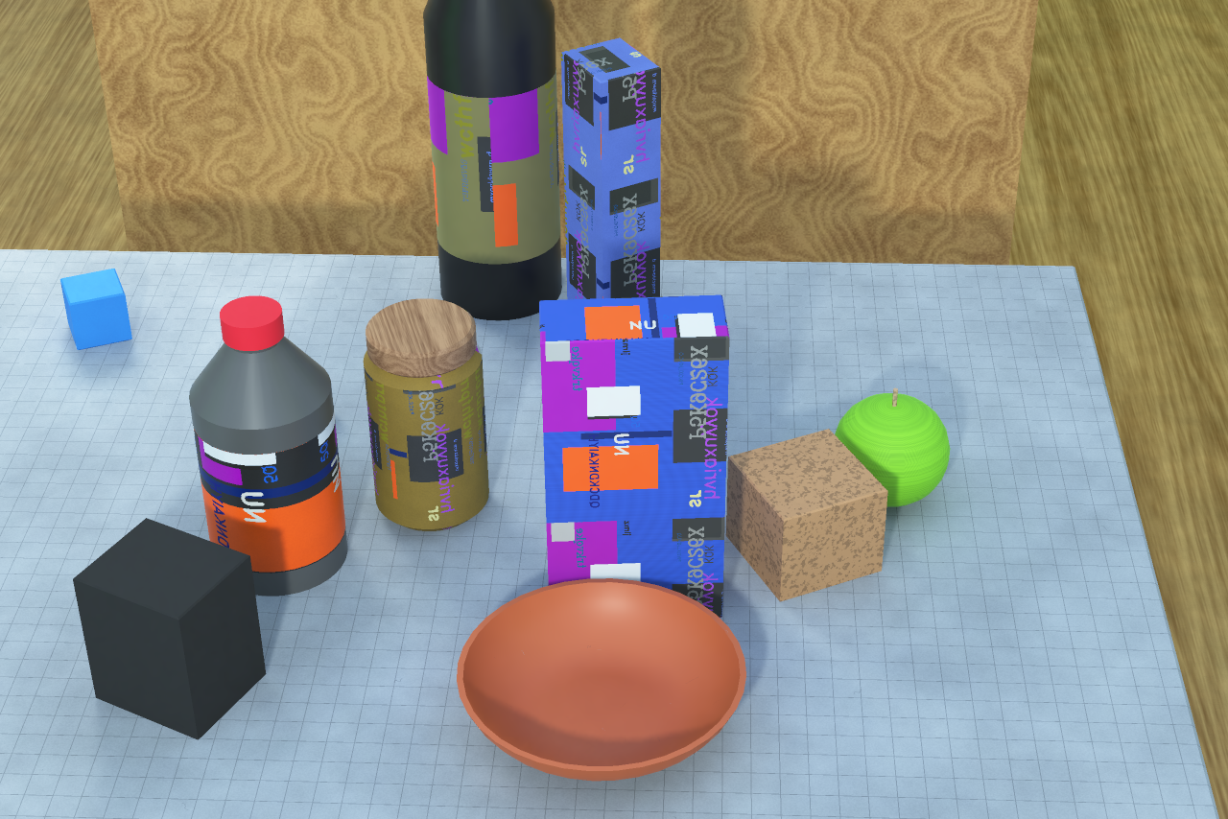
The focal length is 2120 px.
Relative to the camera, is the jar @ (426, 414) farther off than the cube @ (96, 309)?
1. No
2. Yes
1
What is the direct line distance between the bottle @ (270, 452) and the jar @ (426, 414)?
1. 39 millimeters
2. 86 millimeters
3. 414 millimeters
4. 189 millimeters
2
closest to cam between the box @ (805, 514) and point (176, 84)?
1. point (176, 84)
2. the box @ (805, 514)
2
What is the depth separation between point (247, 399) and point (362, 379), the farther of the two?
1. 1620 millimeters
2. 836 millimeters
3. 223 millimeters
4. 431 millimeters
3
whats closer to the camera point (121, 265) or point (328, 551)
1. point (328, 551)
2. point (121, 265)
1
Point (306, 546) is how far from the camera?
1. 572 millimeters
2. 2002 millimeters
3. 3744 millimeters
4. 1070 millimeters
4
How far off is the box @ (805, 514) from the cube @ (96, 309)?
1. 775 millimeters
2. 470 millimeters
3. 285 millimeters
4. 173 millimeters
2
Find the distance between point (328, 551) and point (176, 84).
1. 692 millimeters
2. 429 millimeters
1
